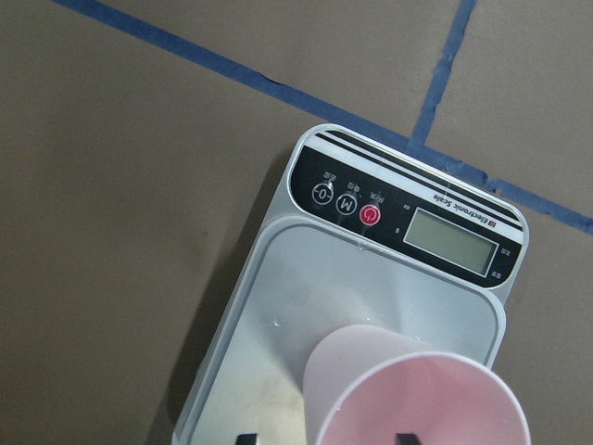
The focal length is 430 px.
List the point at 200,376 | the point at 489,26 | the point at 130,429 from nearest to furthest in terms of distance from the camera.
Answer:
the point at 200,376 → the point at 130,429 → the point at 489,26

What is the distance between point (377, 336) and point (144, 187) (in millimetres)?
150

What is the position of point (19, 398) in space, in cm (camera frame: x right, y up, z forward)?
(-15.4, -9.6, 23.7)

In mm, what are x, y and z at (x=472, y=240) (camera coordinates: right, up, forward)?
(101, -9, 248)

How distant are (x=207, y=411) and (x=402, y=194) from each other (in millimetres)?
156

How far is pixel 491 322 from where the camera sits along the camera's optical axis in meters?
0.238

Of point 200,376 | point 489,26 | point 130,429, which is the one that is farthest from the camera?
point 489,26

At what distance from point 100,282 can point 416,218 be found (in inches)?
7.13

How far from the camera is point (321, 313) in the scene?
227 mm

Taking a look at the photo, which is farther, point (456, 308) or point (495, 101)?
point (495, 101)

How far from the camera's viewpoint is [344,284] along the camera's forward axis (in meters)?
0.227

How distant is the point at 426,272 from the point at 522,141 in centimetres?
11.2

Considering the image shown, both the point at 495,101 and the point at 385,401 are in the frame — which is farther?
the point at 495,101

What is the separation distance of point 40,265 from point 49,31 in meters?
0.129

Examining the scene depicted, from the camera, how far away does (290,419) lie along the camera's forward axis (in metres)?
0.227

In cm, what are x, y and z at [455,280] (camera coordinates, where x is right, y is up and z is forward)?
(8.6, -3.0, 23.4)

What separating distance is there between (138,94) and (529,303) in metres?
0.269

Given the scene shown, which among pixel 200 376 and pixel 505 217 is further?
pixel 505 217

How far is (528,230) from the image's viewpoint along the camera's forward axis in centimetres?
27.2

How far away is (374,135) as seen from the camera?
0.259 m

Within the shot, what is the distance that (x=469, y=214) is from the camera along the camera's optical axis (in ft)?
0.813

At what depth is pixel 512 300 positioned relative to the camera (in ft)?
0.893

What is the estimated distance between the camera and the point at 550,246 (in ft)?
0.899
